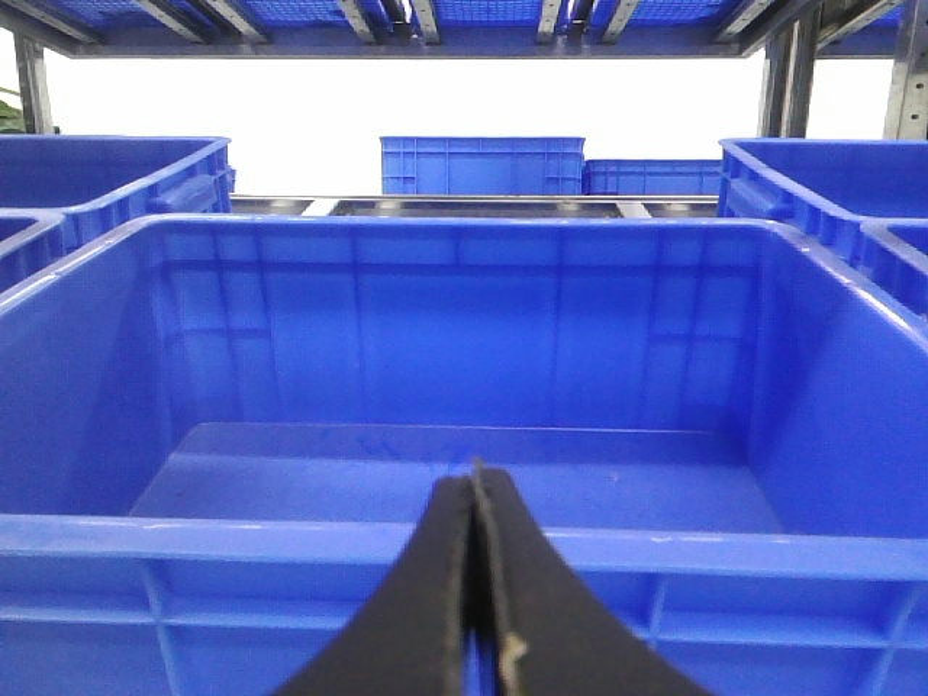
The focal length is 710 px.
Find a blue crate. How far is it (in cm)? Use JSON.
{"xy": [421, 166], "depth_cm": 151.6}
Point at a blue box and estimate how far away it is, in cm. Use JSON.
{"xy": [239, 398], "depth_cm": 52.9}
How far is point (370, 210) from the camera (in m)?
1.150
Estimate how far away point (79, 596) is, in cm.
20.4
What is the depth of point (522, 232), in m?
0.473
